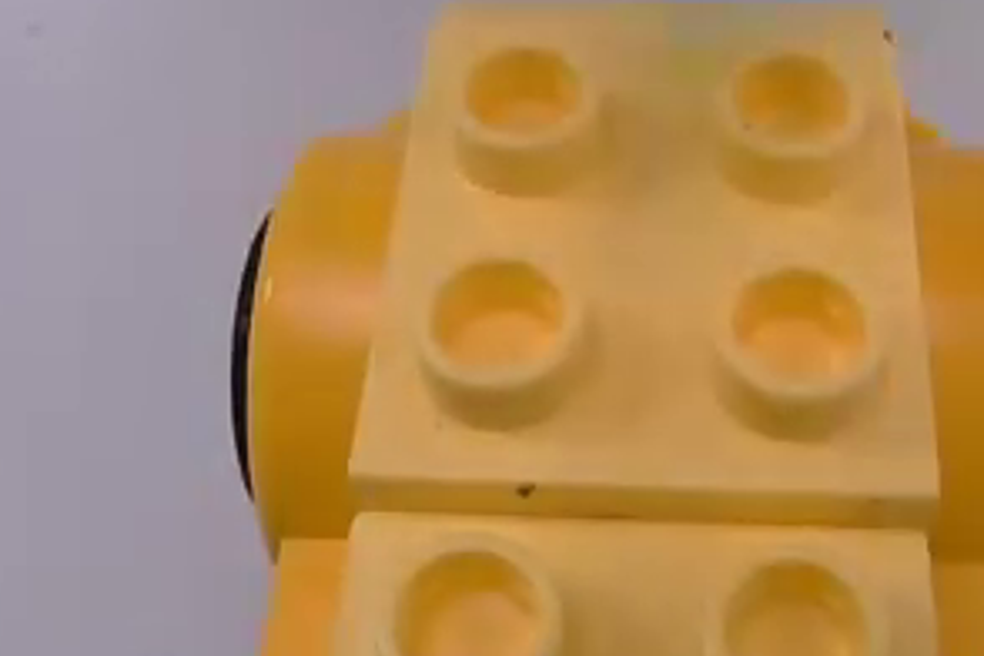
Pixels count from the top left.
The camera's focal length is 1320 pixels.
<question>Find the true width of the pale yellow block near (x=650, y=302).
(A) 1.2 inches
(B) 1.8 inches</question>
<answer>A</answer>
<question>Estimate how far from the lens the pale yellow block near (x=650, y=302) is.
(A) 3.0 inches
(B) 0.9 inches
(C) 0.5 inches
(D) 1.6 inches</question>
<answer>A</answer>
